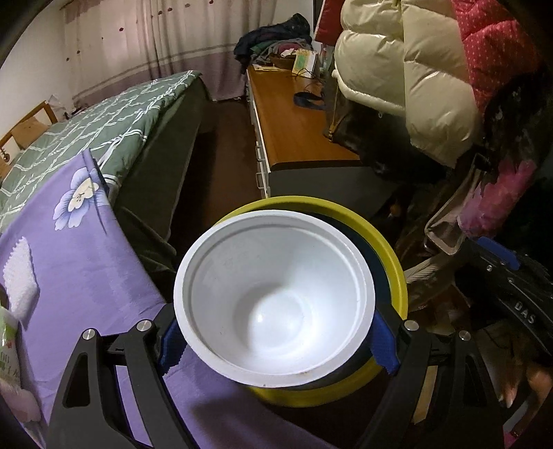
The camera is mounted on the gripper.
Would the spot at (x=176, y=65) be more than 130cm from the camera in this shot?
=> Yes.
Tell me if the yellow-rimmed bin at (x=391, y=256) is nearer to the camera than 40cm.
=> Yes.
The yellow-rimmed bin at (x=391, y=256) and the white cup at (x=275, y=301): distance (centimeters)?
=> 16.6
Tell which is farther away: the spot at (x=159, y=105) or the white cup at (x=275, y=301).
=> spot at (x=159, y=105)
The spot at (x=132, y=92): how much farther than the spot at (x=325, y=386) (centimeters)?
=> 112.1
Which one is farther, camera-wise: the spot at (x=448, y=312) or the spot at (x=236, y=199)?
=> spot at (x=236, y=199)
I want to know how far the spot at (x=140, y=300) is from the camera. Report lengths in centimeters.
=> 14.0
